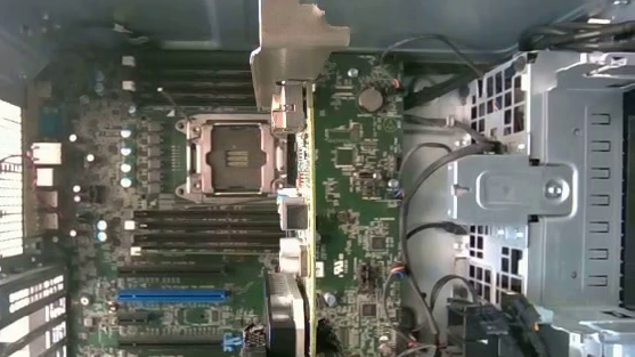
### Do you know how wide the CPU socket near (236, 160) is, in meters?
0.082

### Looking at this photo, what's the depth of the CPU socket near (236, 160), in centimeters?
38.0

